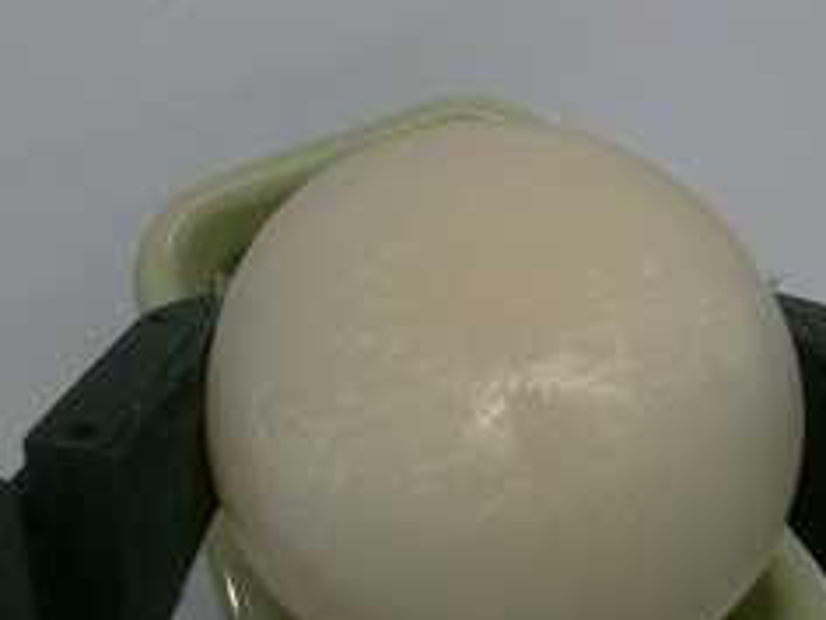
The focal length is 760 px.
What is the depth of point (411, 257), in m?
0.075
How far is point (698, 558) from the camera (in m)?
0.069
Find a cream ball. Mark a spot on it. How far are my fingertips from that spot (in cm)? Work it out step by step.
Where the fingertips would meet: pixel (475, 341), depth ~ 11.2 cm
Cream ball: pixel (505, 411), depth ~ 6.8 cm
Ahead = object depth - fingertip depth = 6.8 - 11.2 = -4.4 cm
Right of the fingertips ~ -0.1 cm
Down from the fingertips ~ 0.4 cm
Total distance = sqrt(ahead**2 + right**2 + down**2) = sqrt((-4.4)**2 + (-0.1)**2 + 0.4**2) = 4.4 cm
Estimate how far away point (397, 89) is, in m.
0.191
